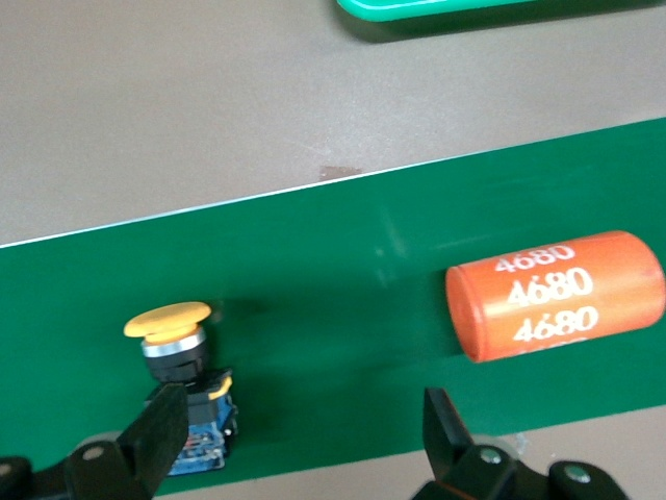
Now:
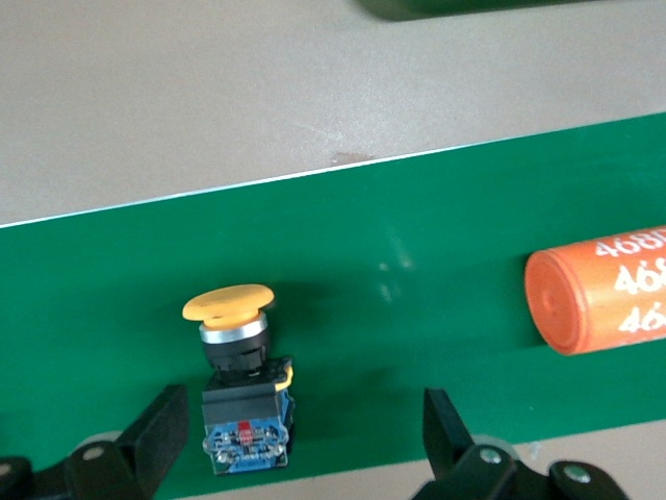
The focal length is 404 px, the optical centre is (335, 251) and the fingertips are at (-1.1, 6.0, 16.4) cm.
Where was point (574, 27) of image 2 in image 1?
[546, 44]
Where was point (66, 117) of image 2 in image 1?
[74, 139]
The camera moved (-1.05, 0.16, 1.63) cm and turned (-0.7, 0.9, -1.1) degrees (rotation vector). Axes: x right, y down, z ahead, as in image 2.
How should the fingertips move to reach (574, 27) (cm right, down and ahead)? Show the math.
In image 1: (546, 44)
Lens distortion: small
With the camera's turn undone = (546, 44) rotated by (0.7, -0.9, 1.1) degrees = (543, 43)
Disparity in x = 543 - 574 = -31 px
Pixels from centre = 543 - 335 = 208 px
Depth = (focal length * move right - pixels from centre * move ahead) / disparity = (404 * (-1.05) - 208 * 1.63) / (-31) = (-424.2 - 339.04) / (-31) = -763.24 / (-31) = 24.6 cm
Right of the camera ~ 14.8 cm
Down from the camera ~ -13.8 cm
From the fingertips = (right, down, depth) - fingertips = (14.8, -13.8, 24.6) - (-1.1, 6.0, 16.4) = (15.9, -19.8, 8.2) cm
Would closing now pinch that exact spot? no
